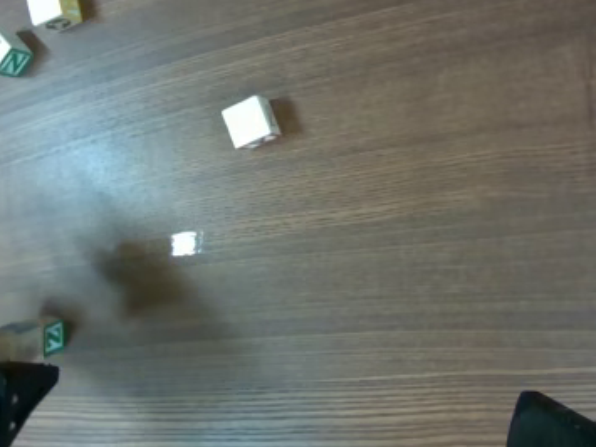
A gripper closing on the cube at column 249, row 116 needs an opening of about 35 mm.
